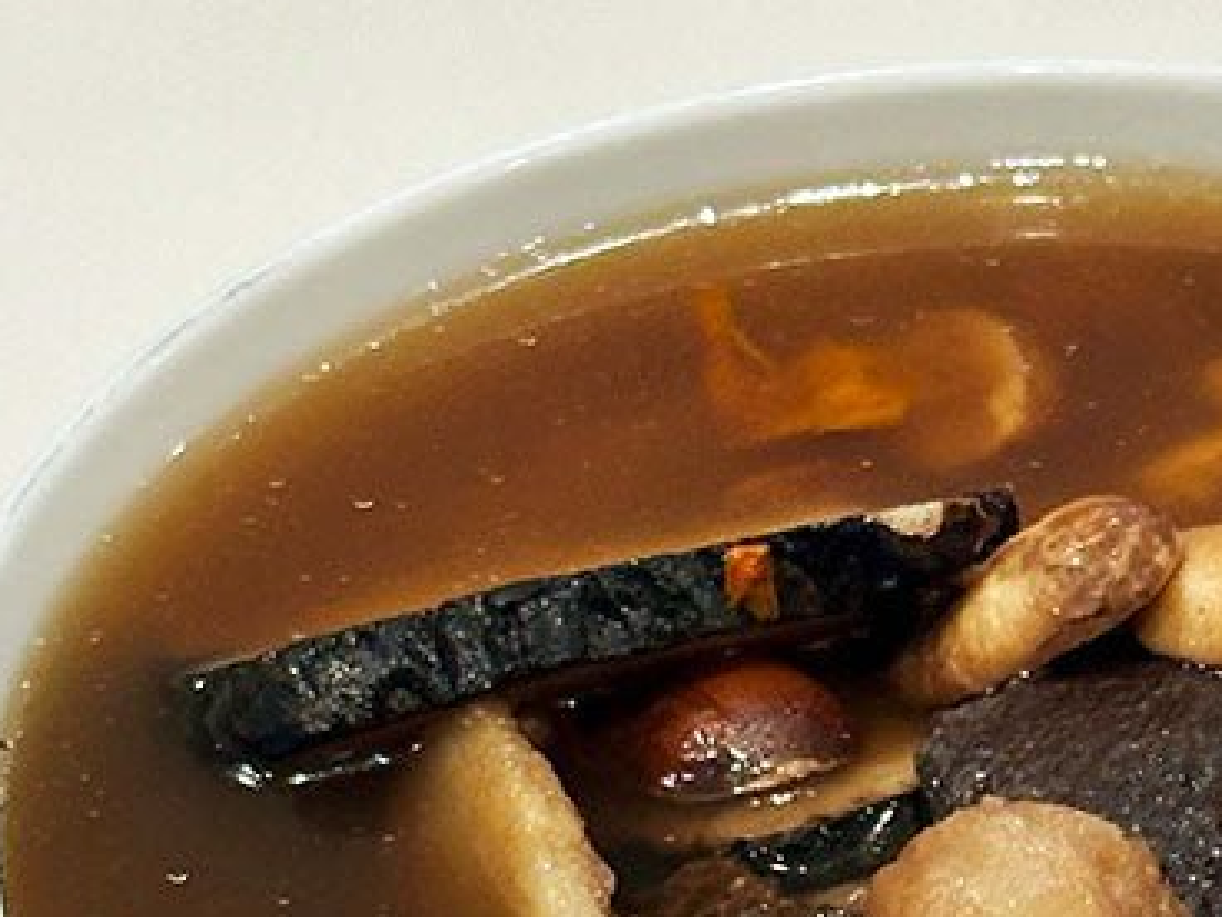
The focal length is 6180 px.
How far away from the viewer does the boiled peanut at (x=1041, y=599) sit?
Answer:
Around 40.1 cm.
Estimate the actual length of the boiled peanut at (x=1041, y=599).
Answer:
Around 2.0 cm.
